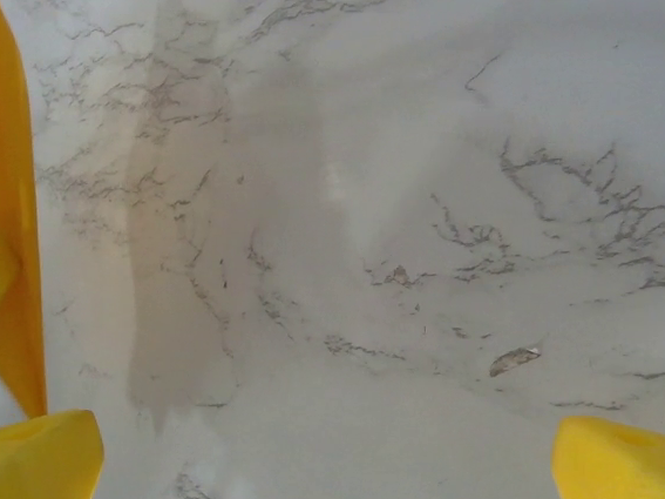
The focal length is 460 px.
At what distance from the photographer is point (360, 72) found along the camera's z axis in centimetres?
17.2

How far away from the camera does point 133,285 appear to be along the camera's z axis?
226 millimetres

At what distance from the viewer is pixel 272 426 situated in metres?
0.171

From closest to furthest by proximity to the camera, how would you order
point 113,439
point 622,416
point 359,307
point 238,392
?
point 622,416 → point 359,307 → point 238,392 → point 113,439

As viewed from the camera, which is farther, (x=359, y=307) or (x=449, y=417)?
(x=359, y=307)

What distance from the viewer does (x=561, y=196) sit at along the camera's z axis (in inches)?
5.14

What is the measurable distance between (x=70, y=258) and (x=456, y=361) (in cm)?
22.4

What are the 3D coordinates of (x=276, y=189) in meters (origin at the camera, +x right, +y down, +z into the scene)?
(-0.023, -0.024, 0.186)

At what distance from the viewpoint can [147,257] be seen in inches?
8.78

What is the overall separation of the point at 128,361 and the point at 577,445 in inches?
7.81

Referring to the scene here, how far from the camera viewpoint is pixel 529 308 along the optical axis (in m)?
0.131

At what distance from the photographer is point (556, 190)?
131mm

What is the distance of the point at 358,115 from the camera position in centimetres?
17.0

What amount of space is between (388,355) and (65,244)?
8.34 inches

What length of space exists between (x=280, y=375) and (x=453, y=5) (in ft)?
0.470

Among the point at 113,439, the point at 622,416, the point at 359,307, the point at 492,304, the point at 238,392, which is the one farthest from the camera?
the point at 113,439

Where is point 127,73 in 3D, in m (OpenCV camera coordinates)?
(-0.114, -0.097, 0.254)

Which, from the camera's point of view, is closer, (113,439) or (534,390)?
(534,390)

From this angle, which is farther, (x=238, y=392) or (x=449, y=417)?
(x=238, y=392)

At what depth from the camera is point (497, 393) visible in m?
0.132

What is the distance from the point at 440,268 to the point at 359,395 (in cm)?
5.0

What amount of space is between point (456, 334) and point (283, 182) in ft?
0.293

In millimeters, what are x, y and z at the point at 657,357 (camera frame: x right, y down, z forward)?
(80, 27, 114)
